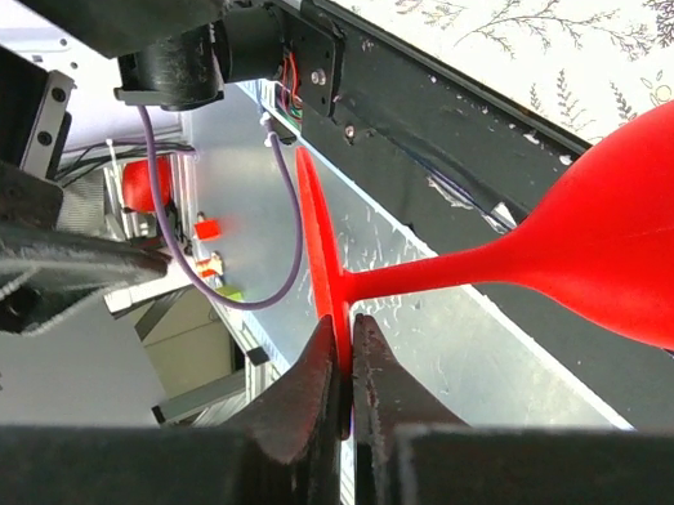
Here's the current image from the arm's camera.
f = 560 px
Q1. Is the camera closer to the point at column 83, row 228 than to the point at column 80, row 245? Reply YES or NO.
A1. NO

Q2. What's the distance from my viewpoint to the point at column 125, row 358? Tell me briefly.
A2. The depth is 250.7 centimetres.

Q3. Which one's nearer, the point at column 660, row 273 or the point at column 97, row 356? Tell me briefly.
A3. I'd say the point at column 660, row 273.

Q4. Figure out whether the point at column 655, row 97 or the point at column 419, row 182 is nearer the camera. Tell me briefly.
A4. The point at column 655, row 97 is in front.

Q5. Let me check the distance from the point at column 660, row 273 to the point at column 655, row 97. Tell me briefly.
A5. That's roughly 16.6 centimetres.

